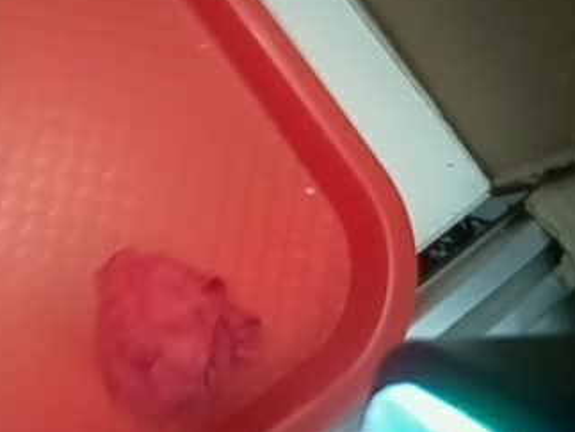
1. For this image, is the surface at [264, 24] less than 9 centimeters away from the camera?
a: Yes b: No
b
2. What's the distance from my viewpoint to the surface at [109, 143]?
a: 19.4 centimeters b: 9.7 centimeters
a
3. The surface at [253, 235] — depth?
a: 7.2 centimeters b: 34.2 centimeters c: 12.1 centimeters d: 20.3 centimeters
d
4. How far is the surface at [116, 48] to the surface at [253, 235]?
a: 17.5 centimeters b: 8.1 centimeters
b
